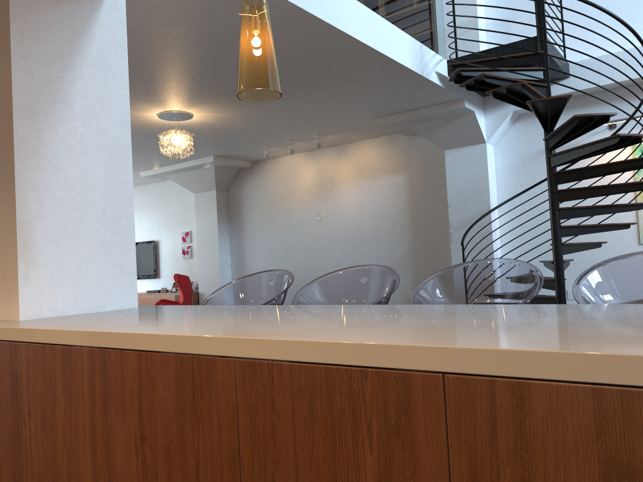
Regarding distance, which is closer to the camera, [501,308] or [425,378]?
[425,378]

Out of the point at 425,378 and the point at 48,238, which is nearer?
the point at 425,378

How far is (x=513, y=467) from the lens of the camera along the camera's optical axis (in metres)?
1.00

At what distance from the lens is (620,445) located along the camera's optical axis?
0.90m

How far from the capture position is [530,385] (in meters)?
0.99

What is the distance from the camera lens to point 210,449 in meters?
1.46

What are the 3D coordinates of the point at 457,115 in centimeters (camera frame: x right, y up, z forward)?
(179, 166, 734)

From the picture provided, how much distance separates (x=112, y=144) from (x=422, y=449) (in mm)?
2316

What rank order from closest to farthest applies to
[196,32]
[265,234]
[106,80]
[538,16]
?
1. [106,80]
2. [196,32]
3. [538,16]
4. [265,234]

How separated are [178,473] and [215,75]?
15.6ft

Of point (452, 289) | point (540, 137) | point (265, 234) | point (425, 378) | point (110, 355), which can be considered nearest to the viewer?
point (425, 378)

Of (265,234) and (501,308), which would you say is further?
(265,234)

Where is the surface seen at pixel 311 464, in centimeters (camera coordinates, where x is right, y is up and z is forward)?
(-2, -51, 127)

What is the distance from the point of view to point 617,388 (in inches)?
35.7

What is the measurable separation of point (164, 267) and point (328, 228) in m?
4.31

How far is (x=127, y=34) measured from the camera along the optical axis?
4540 mm

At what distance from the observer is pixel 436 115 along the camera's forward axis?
7299 millimetres

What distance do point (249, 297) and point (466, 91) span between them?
494 cm

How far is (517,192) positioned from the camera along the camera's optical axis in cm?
756

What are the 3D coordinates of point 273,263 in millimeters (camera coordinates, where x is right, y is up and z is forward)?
(-870, -404, 10087)

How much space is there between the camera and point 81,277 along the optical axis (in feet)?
8.66

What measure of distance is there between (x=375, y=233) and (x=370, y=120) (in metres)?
1.91

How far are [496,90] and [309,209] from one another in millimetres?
4812
